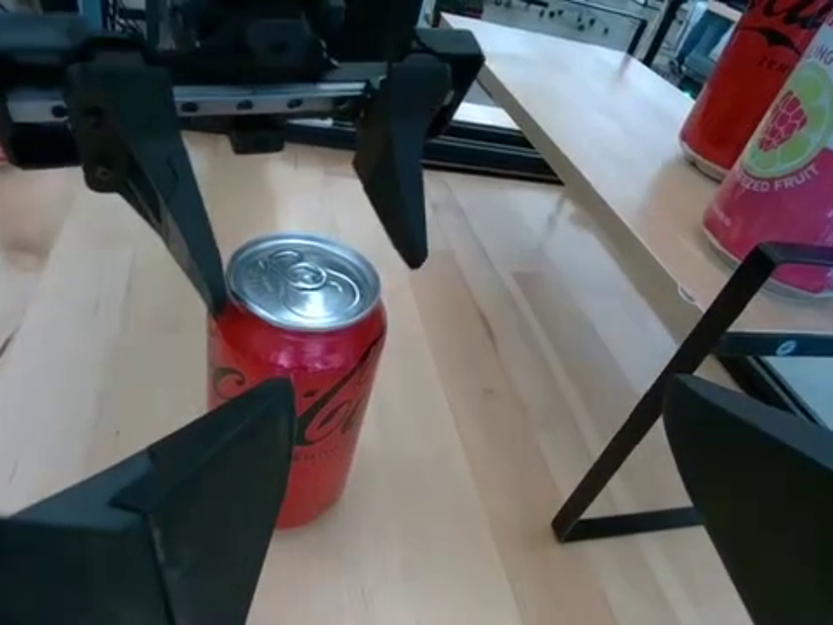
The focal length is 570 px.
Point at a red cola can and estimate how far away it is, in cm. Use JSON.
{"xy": [299, 327], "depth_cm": 17.9}
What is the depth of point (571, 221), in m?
0.56
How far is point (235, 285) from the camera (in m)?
0.18
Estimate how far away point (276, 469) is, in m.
0.10
